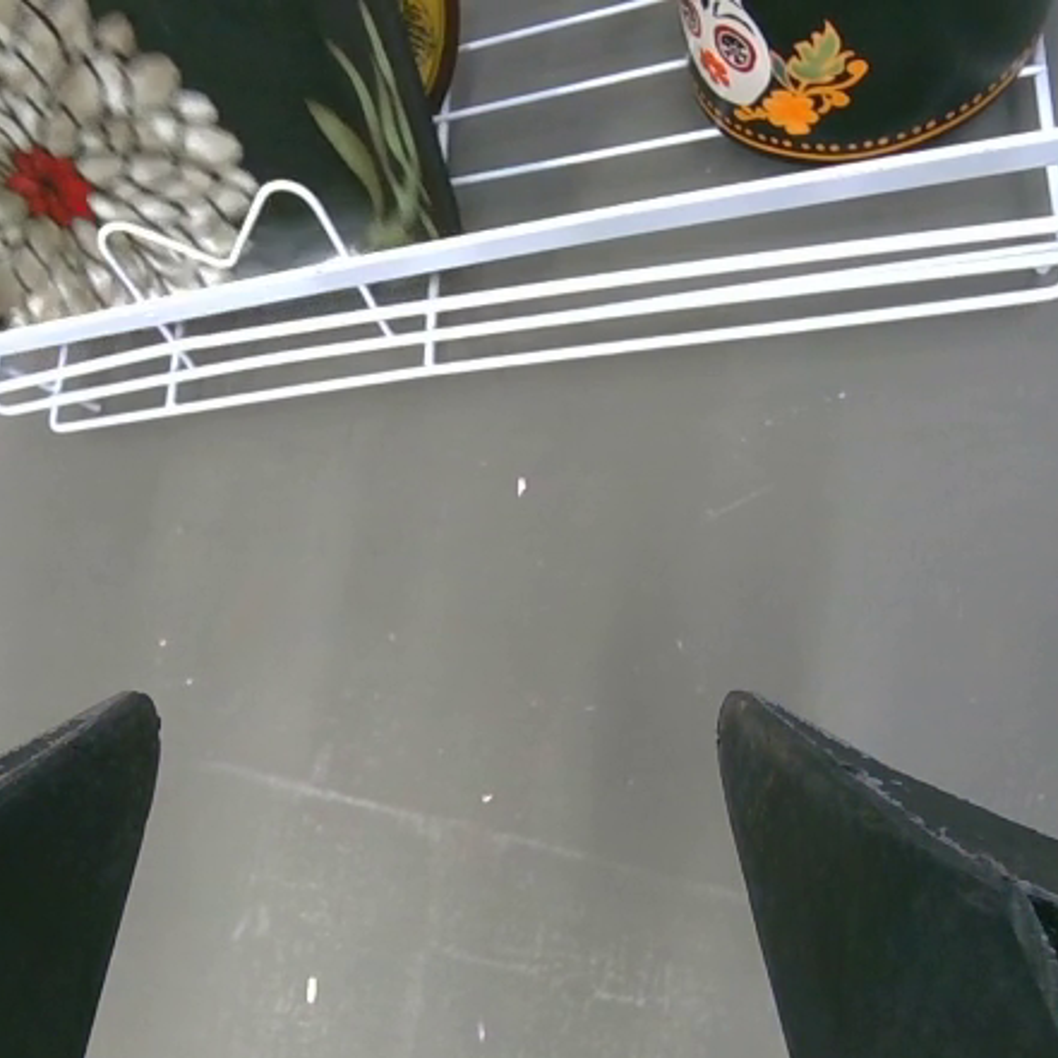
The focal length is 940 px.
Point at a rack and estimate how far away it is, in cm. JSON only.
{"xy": [970, 226], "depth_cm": 29.0}
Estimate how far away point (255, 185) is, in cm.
30.6
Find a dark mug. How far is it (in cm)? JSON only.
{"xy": [800, 77], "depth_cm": 25.7}
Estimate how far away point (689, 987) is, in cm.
27.4
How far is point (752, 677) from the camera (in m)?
0.287
